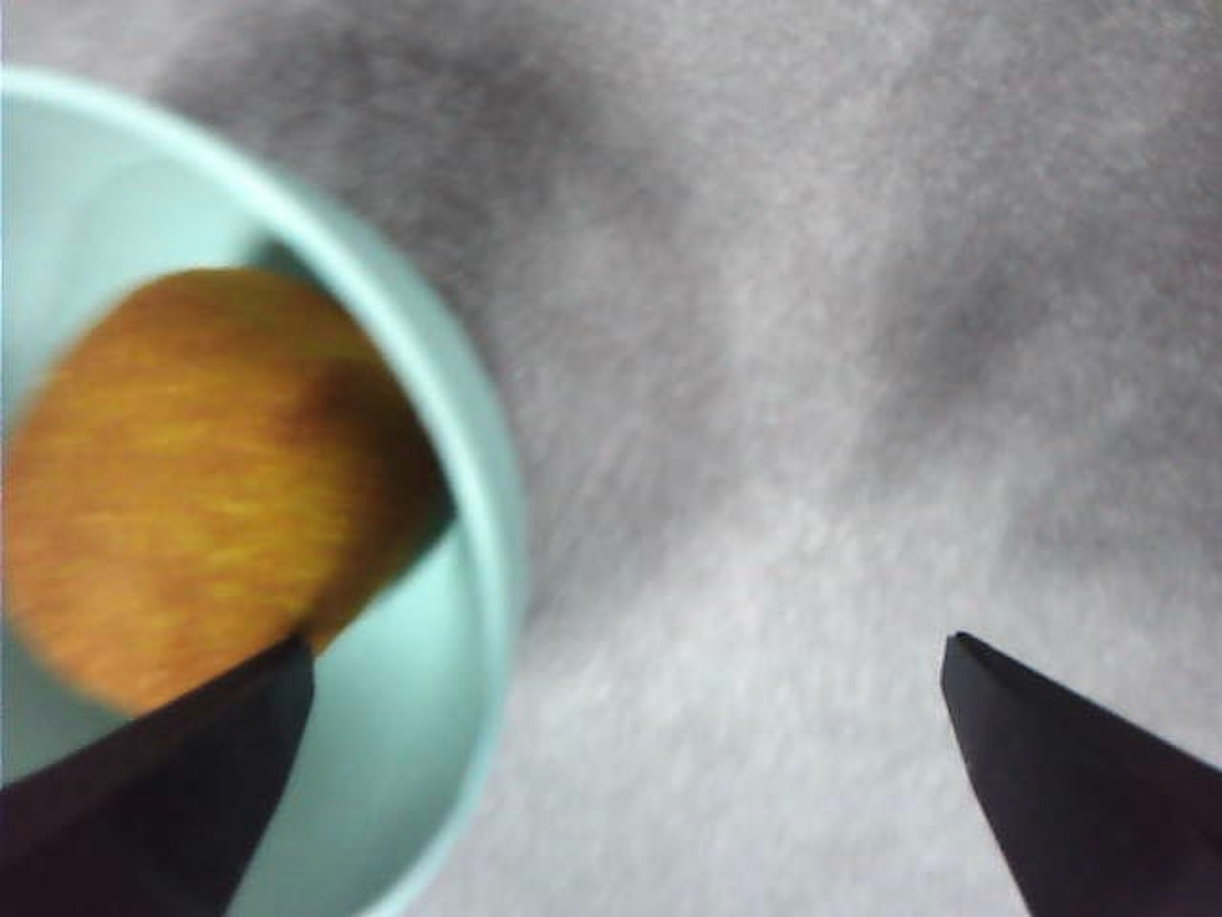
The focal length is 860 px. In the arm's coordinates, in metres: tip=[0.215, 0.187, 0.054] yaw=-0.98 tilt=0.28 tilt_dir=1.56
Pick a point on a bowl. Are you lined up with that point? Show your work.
Bowl: at (489, 556)
Where the gripper would land: (669, 589)
Error right in the picture ≈ -0.010 m
Error up in the picture ≈ 0.024 m
Picture right, in the arm's axes = (cos(yaw), sin(yaw)) = (cos(-0.98), sin(-0.98)) = (0.557, -0.830)
Picture up, in the arm's axes = (-sin(yaw), cos(yaw)) = (0.830, 0.557)
Move = error right × picture right + error up × picture up = -0.010 × (0.557, -0.830) + 0.024 × (0.830, 0.557) = (0.014, 0.022) m
Target = tip + move = (0.215, 0.187) + (0.014, 0.022) = (0.229, 0.209) m
Length of the move = √(0.014² + 0.022²) = 0.026 m
Lined up (within 0.02 m)? 0.026 ≥ 0.02, so no
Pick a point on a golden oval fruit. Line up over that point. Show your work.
Golden oval fruit: at (201, 478)
Where the gripper would land: (669, 589)
Error right in the picture ≈ -0.051 m
Error up in the picture ≈ 0.028 m
Picture right, in the arm's axes = (cos(yaw), sin(yaw)) = (cos(-0.98), sin(-0.98)) = (0.557, -0.830)
Picture up, in the arm's axes = (-sin(yaw), cos(yaw)) = (0.830, 0.557)
Move = error right × picture right + error up × picture up = -0.051 × (0.557, -0.830) + 0.028 × (0.830, 0.557) = (-0.005, 0.058) m
Target = tip + move = (0.215, 0.187) + (-0.005, 0.058) = (0.210, 0.245) m
Length of the move = √((-0.005)² + 0.058²) = 0.058 m
Lined up before moving (within 0.02 m)? 0.058 ≥ 0.02, so no
